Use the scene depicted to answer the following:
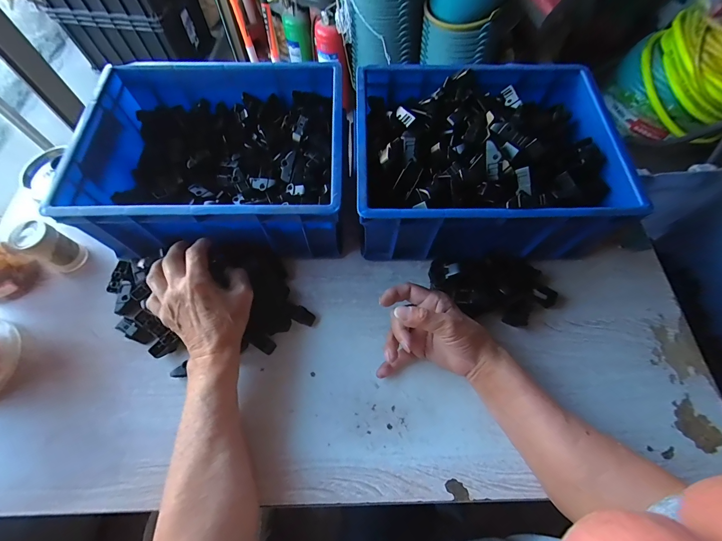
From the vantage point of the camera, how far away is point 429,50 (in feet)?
4.00

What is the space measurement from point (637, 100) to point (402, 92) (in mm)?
1314

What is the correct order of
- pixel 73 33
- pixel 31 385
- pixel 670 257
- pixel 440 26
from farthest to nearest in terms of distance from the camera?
pixel 73 33 → pixel 440 26 → pixel 670 257 → pixel 31 385

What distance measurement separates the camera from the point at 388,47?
122.5 cm

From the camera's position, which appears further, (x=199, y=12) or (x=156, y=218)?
(x=199, y=12)

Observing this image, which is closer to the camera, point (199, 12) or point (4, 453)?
point (4, 453)

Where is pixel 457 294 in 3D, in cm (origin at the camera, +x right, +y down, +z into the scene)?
(12.7, 3.2, 42.8)

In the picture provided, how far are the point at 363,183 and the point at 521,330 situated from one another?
287 mm

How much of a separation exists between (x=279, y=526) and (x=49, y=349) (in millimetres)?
407

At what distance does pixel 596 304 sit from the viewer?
459mm

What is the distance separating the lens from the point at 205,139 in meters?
0.49

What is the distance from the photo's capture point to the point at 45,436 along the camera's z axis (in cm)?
38.1

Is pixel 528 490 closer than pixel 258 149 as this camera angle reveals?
Yes

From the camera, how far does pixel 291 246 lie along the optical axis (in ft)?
1.45

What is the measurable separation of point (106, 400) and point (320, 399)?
10.35 inches

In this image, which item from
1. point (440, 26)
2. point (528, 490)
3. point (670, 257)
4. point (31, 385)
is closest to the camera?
point (528, 490)

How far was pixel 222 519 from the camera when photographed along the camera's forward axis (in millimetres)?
302

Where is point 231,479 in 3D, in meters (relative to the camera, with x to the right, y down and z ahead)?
(-0.130, 0.209, 0.324)

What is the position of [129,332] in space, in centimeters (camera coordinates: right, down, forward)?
(-29.9, 8.0, 41.8)

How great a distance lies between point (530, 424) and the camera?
0.35m

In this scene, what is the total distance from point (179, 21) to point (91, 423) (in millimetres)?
1916

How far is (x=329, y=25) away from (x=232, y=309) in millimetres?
1331

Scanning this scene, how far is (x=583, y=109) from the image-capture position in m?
0.45
